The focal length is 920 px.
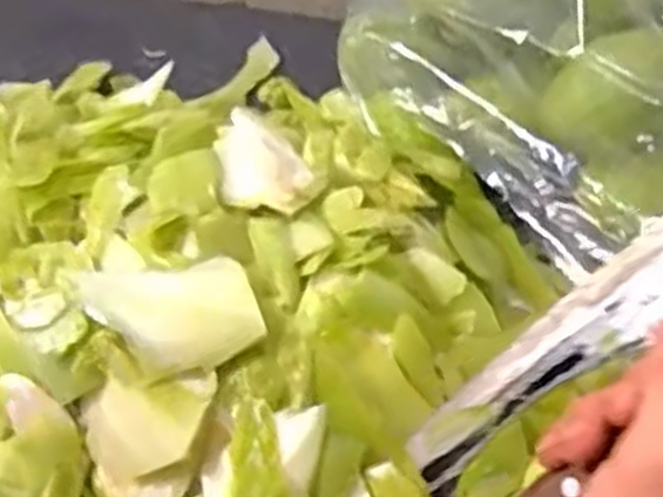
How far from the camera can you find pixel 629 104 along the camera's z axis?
1.839ft

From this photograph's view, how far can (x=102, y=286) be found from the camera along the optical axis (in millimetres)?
448

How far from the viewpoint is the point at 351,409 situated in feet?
1.421

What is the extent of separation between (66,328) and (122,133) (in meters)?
0.154

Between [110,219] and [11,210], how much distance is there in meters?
0.053

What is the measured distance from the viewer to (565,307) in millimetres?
348

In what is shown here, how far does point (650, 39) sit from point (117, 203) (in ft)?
1.103

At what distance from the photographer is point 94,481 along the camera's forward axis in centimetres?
44.5

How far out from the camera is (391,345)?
454 mm

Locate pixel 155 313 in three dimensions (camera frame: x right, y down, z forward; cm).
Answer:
(-8.3, 3.2, 44.4)

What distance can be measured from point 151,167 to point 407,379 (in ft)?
0.606

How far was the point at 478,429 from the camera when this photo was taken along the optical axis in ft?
1.177

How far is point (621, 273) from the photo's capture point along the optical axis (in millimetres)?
337

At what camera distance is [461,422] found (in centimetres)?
36.5

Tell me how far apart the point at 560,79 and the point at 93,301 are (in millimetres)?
327

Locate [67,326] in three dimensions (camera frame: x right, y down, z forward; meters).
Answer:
(-0.124, 0.038, 0.447)

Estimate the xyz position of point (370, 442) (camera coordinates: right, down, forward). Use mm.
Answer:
(19, 93, 432)

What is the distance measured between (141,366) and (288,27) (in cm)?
44.0
